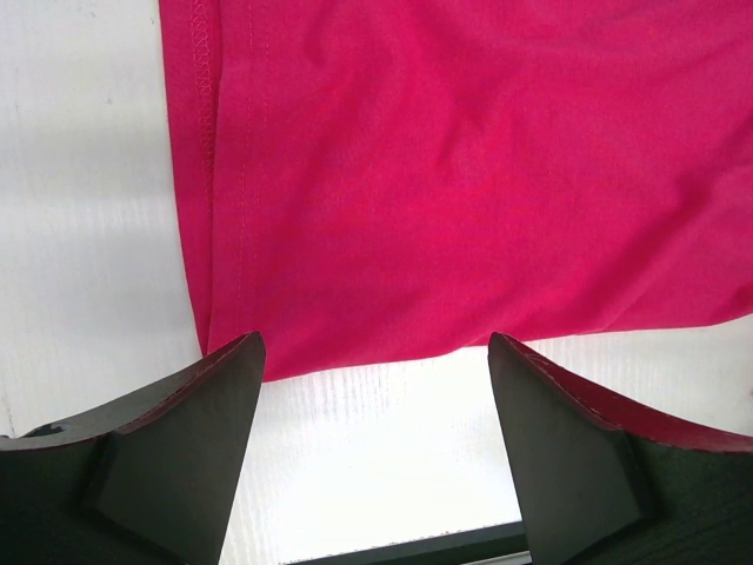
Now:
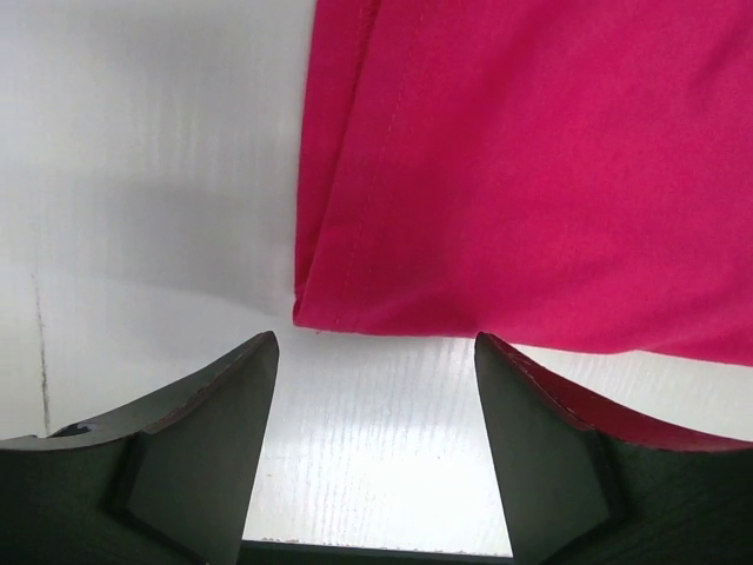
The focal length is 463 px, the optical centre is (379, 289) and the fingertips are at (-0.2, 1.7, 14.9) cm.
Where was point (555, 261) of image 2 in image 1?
[383, 299]
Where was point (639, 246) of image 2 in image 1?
[439, 274]
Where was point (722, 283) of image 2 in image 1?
[506, 286]
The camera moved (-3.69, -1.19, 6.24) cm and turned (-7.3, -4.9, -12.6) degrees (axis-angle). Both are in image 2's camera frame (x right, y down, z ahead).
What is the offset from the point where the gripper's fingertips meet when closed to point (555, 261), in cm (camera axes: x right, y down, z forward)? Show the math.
In image 1: (383, 299)
Lens distortion: small
Without the rotation = (383, 299) rotated by (7.3, 4.9, 12.6) degrees = (427, 245)
Shift in x = 427 - 555 = -128 px
Pixels from centre = 427 - 379 = 48 px
Depth = (focal length × move right - pixels from centre × move ahead) / shift = (463 × (-3.69) - 48 × 6.24) / (-128) = (-1708.47 - 299.52) / (-128) = -2007.99 / (-128) = 15.7 cm
Right of the camera = (x - centre x) × depth / focal length = (555 - 379) × 15.7 / 463 = 6.0 cm
Down from the camera = (y - centre y) × depth / focal length = (261 - 289) × 15.7 / 463 = -0.9 cm
Offset = (right, down, depth) - fingertips = (6.0, -0.9, 15.7) - (-0.2, 1.7, 14.9) = (6.2, -2.6, 0.8) cm
Between the fingers? no
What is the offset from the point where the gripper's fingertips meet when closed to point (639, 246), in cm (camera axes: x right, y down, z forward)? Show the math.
In image 1: (439, 274)
Lens distortion: small
Without the rotation = (439, 274) rotated by (7.3, 4.9, 12.6) degrees = (489, 232)
Shift in x = 489 - 639 = -150 px
Pixels from centre = 489 - 379 = 110 px
Depth = (focal length × move right - pixels from centre × move ahead) / shift = (463 × (-3.69) - 110 × 6.24) / (-150) = (-1708.47 - 686.4) / (-150) = -2394.87 / (-150) = 16.0 cm
Right of the camera = (x - centre x) × depth / focal length = (639 - 379) × 16.0 / 463 = 9.0 cm
Down from the camera = (y - centre y) × depth / focal length = (246 - 289) × 16.0 / 463 = -1.5 cm
Offset = (right, down, depth) - fingertips = (9.0, -1.5, 16.0) - (-0.2, 1.7, 14.9) = (9.2, -3.2, 1.1) cm
Between the fingers? no
